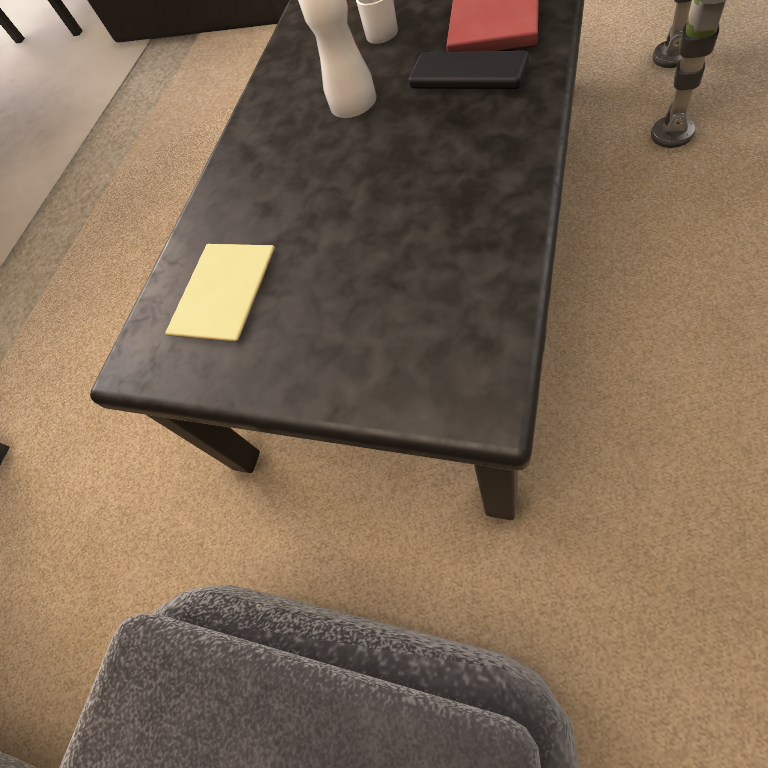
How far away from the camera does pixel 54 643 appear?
1.046 m

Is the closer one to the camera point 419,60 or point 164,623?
point 164,623

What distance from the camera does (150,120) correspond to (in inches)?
73.44

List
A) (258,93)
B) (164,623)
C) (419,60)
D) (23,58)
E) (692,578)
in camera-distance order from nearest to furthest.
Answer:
(164,623)
(692,578)
(419,60)
(258,93)
(23,58)

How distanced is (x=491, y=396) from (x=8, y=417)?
1.350m

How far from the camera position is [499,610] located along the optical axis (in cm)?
89.1

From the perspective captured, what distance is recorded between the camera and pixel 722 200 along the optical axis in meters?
1.165

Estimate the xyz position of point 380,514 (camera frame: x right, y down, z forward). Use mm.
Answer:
(-7, 259, 1015)

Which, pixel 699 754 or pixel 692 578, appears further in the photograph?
pixel 692 578

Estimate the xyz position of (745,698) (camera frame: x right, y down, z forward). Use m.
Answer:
(0.541, 0.471, 0.764)

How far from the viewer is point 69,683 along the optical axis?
3.289 ft

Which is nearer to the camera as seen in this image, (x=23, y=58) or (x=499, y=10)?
(x=499, y=10)

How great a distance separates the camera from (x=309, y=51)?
1.064 meters

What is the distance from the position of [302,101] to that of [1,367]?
1153 mm

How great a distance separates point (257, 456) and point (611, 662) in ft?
2.533

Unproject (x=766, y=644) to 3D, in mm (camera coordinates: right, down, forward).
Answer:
(590, 402, 788)

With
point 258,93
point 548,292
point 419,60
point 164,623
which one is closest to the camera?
point 164,623

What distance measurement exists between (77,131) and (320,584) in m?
1.970

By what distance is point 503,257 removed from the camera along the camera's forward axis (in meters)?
0.714

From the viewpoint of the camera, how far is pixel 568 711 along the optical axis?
31.70 inches

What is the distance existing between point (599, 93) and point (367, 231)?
1039 millimetres

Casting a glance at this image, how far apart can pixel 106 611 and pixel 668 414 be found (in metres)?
1.191

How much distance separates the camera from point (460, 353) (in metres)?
0.661
